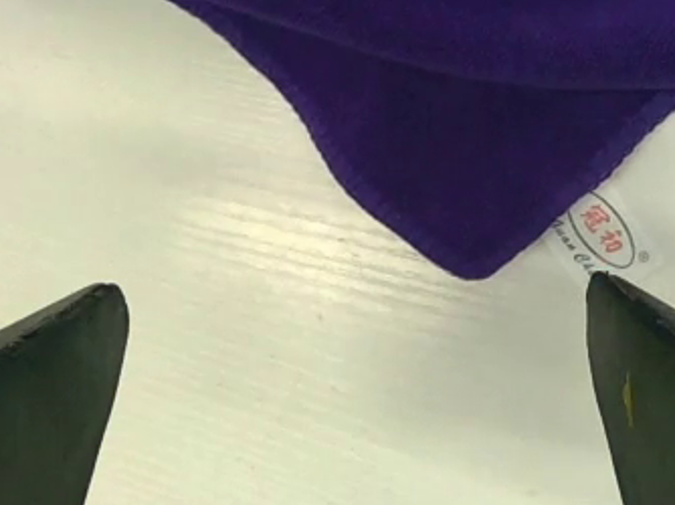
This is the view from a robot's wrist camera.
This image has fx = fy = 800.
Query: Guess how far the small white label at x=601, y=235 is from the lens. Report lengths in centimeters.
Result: 20.7 cm
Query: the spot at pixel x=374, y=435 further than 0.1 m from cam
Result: yes
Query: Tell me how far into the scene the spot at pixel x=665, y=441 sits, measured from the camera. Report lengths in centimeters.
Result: 10.8 cm
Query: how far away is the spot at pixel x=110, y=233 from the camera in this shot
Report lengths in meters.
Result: 0.257 m
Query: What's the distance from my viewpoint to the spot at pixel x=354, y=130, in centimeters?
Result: 21.2 cm
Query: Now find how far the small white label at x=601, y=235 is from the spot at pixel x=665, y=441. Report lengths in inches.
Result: 4.2 in
